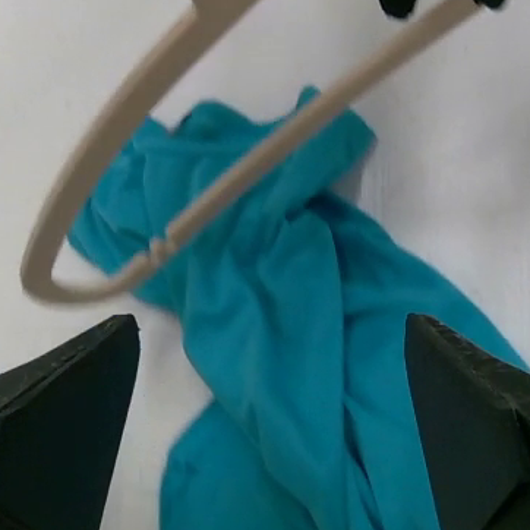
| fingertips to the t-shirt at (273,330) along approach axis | 10 centimetres |
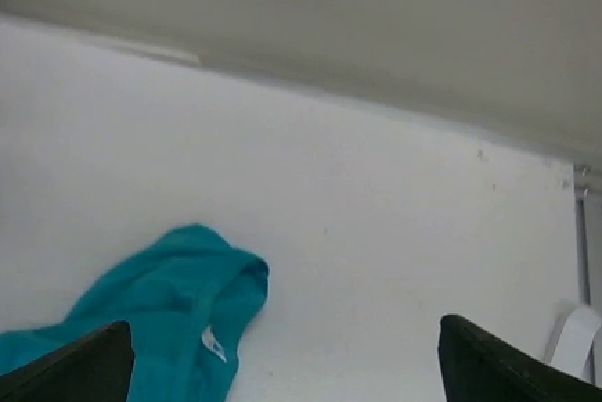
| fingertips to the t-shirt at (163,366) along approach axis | 13 centimetres |
